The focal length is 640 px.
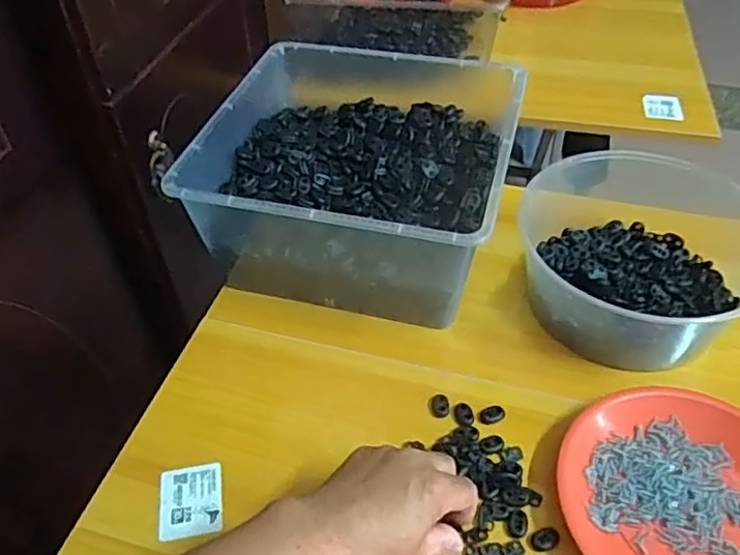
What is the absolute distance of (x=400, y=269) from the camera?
0.604m

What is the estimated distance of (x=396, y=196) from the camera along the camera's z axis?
0.666m

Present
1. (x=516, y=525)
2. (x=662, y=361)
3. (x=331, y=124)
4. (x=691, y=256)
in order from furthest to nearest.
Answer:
1. (x=331, y=124)
2. (x=691, y=256)
3. (x=662, y=361)
4. (x=516, y=525)

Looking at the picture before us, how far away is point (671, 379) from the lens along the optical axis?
0.591 metres

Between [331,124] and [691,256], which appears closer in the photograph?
[691,256]

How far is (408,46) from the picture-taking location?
1.014 m

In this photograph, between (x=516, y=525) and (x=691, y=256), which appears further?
(x=691, y=256)

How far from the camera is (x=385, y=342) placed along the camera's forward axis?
688 millimetres

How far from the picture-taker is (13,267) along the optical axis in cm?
67.7

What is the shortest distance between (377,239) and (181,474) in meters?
0.266

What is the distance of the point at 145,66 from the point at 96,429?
1.432 ft

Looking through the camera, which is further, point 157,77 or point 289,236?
point 157,77

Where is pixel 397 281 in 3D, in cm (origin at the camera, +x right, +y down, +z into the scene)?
(2.6, 0.3, 61.0)

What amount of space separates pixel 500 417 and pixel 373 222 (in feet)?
0.673

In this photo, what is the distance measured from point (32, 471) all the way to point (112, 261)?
25.3 centimetres

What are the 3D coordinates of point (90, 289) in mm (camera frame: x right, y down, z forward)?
(-331, 14, 754)

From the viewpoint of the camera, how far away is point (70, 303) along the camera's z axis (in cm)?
74.0

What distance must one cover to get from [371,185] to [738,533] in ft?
1.467

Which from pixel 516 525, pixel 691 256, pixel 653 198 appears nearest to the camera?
pixel 516 525

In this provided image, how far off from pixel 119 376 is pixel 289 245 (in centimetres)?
34.1

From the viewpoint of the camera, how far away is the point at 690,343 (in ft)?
1.995

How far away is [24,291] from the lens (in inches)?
27.36

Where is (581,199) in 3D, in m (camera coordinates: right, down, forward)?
(0.232, -0.086, 0.713)
